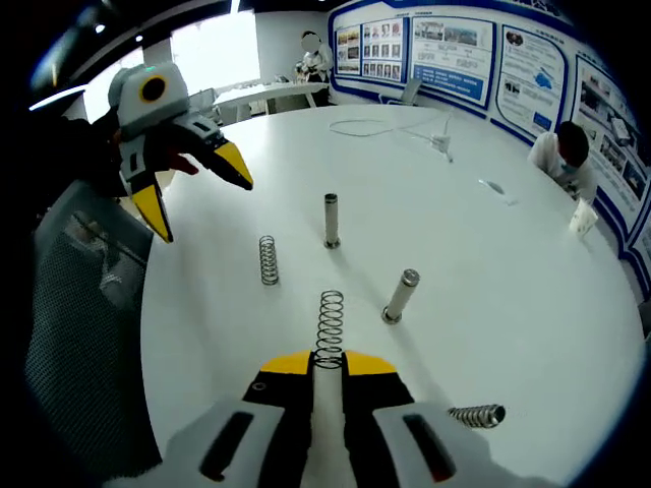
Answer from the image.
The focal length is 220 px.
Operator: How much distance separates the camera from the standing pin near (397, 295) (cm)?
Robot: 13.8 centimetres.
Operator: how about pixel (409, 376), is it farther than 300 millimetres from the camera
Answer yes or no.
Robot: No.
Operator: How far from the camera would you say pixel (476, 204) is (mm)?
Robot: 276 millimetres.
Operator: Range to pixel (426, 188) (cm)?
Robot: 29.7 centimetres.
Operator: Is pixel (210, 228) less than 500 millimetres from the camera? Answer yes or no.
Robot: Yes.
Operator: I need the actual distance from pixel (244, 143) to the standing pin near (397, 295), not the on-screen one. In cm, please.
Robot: 49.2 centimetres.
